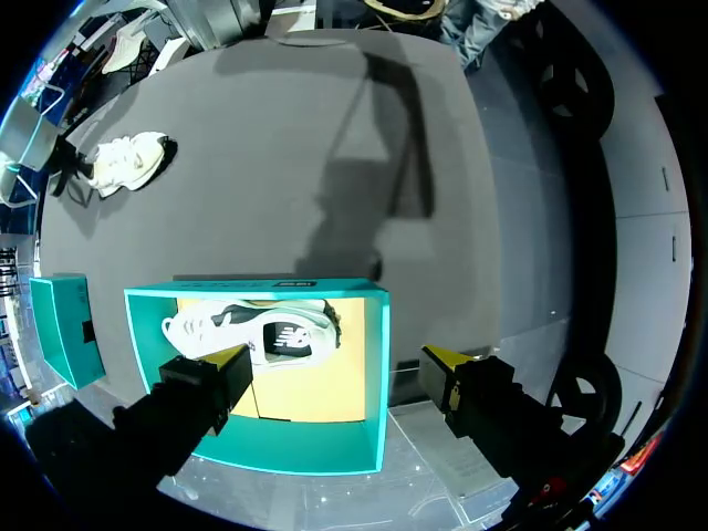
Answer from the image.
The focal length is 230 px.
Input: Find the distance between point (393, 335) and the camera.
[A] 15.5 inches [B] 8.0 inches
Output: A
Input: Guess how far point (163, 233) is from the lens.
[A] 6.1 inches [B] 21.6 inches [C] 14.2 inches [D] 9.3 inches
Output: C
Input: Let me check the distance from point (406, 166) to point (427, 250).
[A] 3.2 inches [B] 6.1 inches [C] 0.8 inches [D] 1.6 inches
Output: B
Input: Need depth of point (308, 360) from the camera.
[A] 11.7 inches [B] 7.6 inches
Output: A
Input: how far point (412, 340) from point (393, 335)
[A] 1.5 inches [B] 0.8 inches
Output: A
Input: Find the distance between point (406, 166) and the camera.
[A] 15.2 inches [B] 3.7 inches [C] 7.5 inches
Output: A
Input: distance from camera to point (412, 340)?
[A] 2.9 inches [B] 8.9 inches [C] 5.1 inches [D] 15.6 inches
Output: D
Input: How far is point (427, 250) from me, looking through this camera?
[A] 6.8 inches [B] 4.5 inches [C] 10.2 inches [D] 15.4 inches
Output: D
